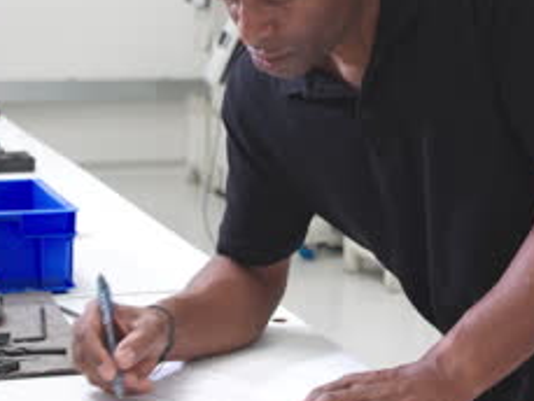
Measured in 3D, the distance from the blue pen seen at (110, 327) to the spot at (460, 85) is 0.5 metres.
The blue pen seen at (110, 327) lies at roughly 2.1 metres from the camera.
From the look of it, the spot at (308, 43) is 1.9 metres from the camera.
How much farther the spot at (17, 248) is than the spot at (460, 85) from the camera: 0.5 metres.
The spot at (280, 148) is at a depth of 2.1 metres.
